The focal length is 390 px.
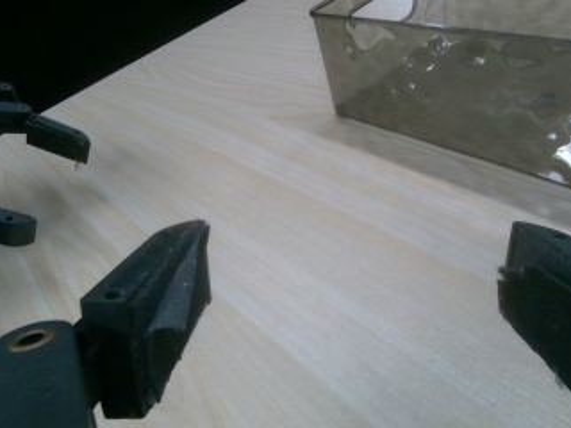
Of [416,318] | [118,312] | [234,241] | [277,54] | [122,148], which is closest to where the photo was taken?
[118,312]

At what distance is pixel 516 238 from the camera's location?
0.280 feet

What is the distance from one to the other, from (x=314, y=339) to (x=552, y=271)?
11.8cm

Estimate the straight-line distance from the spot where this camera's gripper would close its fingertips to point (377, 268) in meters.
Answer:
0.087

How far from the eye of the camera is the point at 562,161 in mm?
180

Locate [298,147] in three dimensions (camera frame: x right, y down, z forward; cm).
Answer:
(1.0, -4.8, 28.1)

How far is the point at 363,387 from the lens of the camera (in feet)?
0.507

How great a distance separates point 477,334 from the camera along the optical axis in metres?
0.155

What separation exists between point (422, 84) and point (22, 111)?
26.5 cm

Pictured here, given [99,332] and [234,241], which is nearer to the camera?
[99,332]

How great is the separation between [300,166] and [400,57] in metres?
0.094

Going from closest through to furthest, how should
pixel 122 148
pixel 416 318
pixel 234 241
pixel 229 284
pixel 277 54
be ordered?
pixel 416 318 → pixel 229 284 → pixel 234 241 → pixel 122 148 → pixel 277 54

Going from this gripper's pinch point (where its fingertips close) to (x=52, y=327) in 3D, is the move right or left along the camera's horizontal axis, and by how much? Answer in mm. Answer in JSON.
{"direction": "left", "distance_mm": 56}

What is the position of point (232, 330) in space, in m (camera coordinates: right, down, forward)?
(-0.025, 0.057, 0.191)

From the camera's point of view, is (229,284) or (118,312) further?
(229,284)

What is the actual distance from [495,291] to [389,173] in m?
0.097

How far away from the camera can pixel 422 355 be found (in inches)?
6.13

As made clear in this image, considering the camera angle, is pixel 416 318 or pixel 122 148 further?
pixel 122 148

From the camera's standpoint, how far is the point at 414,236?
19.8cm

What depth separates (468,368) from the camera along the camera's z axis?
14.7 cm

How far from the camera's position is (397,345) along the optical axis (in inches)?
6.37

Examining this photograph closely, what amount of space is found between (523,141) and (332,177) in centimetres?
11.0

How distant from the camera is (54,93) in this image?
0.730 m

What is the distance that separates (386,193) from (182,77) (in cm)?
29.9

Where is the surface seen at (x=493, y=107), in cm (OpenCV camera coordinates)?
(10.6, -5.4, 18.9)

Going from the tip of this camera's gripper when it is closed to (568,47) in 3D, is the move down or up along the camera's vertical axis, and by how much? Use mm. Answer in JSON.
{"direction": "up", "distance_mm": 73}

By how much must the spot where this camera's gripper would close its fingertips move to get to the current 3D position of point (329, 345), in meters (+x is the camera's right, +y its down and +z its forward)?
(0.001, 0.052, 0.060)
